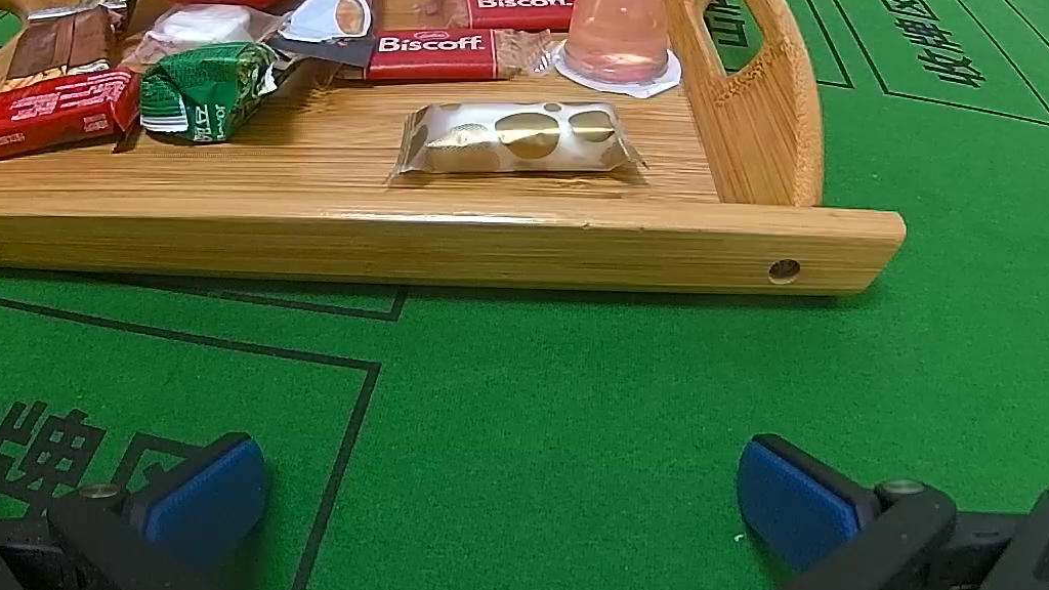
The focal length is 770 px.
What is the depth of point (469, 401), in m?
0.173
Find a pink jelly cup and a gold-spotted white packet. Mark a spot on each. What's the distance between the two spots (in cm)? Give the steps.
Pink jelly cup: at (617, 32), depth ≈ 25.6 cm
Gold-spotted white packet: at (514, 134), depth ≈ 21.2 cm
Offset in the image plane ≈ 5.8 cm
Depth offset = 25.6 - 21.2 = 4.4 cm
Total distance = √(offset in the image plane² + depth offset²) = √(5.8² + 4.4²) = 7.3 cm
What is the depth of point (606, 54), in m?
0.261
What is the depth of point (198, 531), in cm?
10.1
